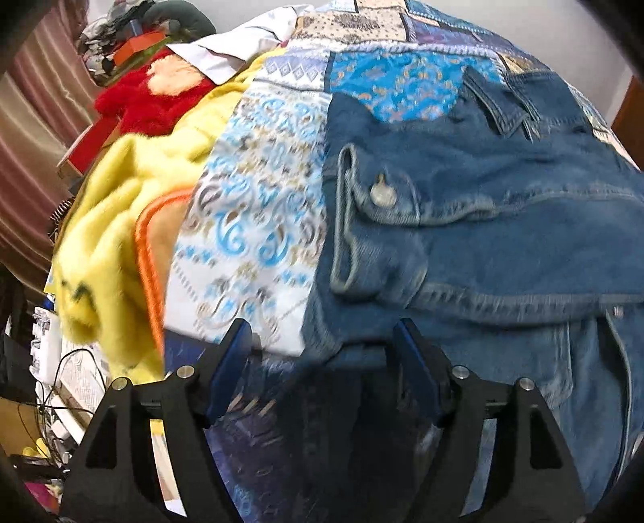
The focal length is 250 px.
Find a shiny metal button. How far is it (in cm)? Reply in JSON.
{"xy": [383, 195], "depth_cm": 14.0}
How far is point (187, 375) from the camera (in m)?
0.068
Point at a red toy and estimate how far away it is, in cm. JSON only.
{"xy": [151, 99], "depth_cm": 25.9}
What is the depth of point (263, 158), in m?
0.159
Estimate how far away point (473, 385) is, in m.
0.062
